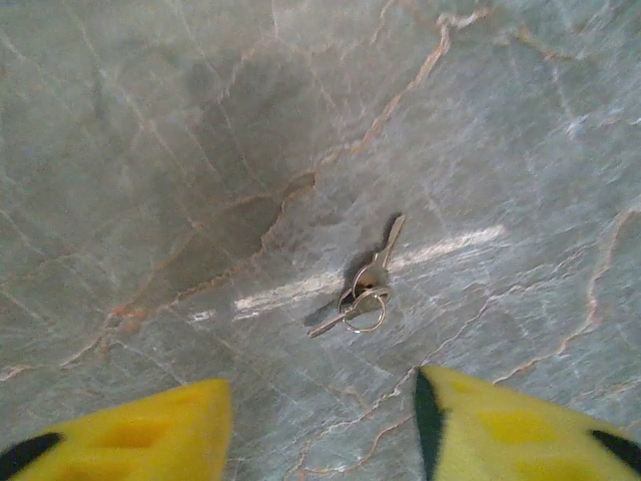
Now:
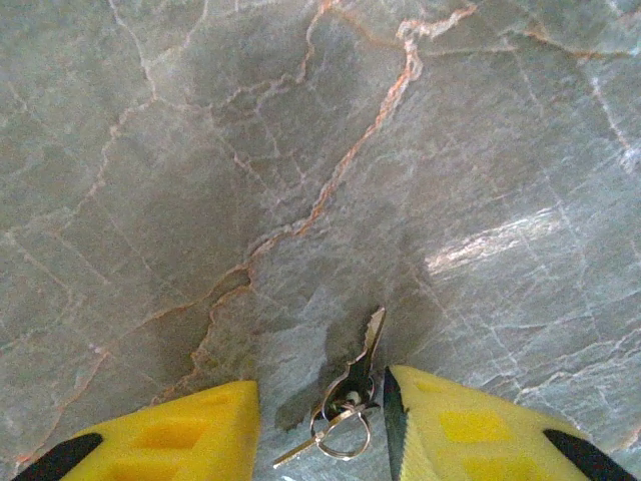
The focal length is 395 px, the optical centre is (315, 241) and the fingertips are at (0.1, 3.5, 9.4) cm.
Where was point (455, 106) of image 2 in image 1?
[467, 76]
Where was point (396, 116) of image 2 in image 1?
[429, 77]
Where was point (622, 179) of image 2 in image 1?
[566, 143]
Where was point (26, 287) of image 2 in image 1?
[153, 164]
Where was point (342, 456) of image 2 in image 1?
[361, 330]
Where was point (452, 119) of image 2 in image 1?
[464, 84]
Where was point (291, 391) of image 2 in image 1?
[329, 276]
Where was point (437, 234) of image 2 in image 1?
[445, 165]
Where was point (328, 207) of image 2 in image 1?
[376, 135]
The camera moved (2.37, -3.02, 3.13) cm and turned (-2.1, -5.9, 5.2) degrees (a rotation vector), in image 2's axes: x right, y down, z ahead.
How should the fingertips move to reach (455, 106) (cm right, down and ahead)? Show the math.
Same point in image 1: (467, 76)
Lens distortion: small
With the camera's turn undone = (467, 76) rotated by (2.1, 5.9, -5.2) degrees = (501, 35)
Parallax in y = 35 - 106 = -71 px
Pixels from centre = 35 - 241 = -206 px
Depth = (focal length * move down - pixels from centre * move ahead) / parallax = (395 * (-3.02) - (-206) * 3.13) / (-71) = (-1192.9 - (-644.78)) / (-71) = -548.12 / (-71) = 7.7 cm
Right of the camera = (x - centre x) * depth / focal length = (455 - 315) * 7.7 / 395 = 2.7 cm
Down from the camera = (y - centre y) * depth / focal length = (106 - 241) * 7.7 / 395 = -2.6 cm
Offset = (right, down, depth) - fingertips = (2.7, -2.6, 7.7) - (0.1, 3.5, 9.4) = (2.6, -6.1, -1.7) cm
If I closed now, would that point be between the fingertips? no
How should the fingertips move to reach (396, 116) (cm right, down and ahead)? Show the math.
Same point in image 1: (429, 77)
Lens distortion: small
With the camera's turn undone = (429, 77) rotated by (2.1, 5.9, -5.2) degrees = (460, 42)
Parallax in y = 42 - 116 = -74 px
Pixels from centre = 42 - 241 = -199 px
Depth = (focal length * move down - pixels from centre * move ahead) / parallax = (395 * (-3.02) - (-199) * 3.13) / (-74) = (-1192.9 - (-622.87)) / (-74) = -570.03 / (-74) = 7.7 cm
Right of the camera = (x - centre x) * depth / focal length = (396 - 315) * 7.7 / 395 = 1.6 cm
Down from the camera = (y - centre y) * depth / focal length = (116 - 241) * 7.7 / 395 = -2.4 cm
Offset = (right, down, depth) - fingertips = (1.6, -2.4, 7.7) - (0.1, 3.5, 9.4) = (1.5, -5.9, -1.7) cm
If I closed now, would that point be between the fingertips? no
